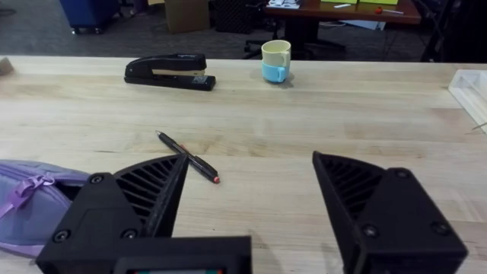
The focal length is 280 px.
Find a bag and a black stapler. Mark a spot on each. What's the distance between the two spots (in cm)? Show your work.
Bag: at (41, 186), depth: about 27.7 cm
Black stapler: at (175, 71), depth: about 53.5 cm
Offset across the image: about 18.5 cm
Depth offset = 53.5 - 27.7 = 25.8 cm
Straight-line distance = sqrt(offset across the image^2 + depth offset^2) = sqrt(18.5^2 + 25.8^2) = 31.7 cm
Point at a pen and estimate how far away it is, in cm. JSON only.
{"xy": [200, 164], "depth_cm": 38.0}
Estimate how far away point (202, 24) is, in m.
3.155
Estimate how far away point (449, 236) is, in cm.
10.3
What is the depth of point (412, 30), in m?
2.944
